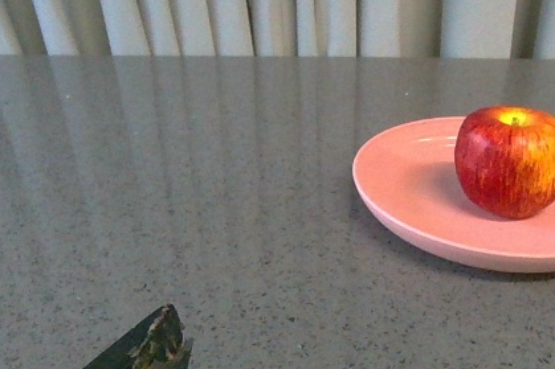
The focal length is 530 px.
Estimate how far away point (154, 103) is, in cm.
55.1
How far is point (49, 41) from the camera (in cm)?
70.9
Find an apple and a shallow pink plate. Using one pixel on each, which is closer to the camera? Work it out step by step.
Apple: pixel (510, 154), depth ≈ 31.0 cm
Shallow pink plate: pixel (404, 173), depth ≈ 39.3 cm
Comparison: 31.0 < 39.3
Answer: apple
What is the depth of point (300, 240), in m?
0.332
